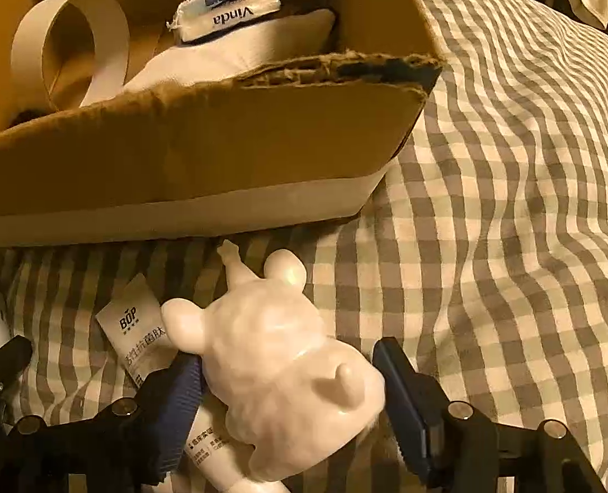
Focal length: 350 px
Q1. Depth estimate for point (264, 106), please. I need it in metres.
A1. 0.066 metres.

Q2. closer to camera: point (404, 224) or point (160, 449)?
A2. Point (160, 449).

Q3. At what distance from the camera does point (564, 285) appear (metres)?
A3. 0.114 metres.

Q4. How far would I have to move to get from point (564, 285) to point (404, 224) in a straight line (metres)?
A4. 0.076 metres.

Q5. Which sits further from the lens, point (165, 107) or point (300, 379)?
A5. Point (300, 379).

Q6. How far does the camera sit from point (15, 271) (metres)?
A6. 0.143 metres.

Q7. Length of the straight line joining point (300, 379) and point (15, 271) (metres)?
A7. 0.174 metres.

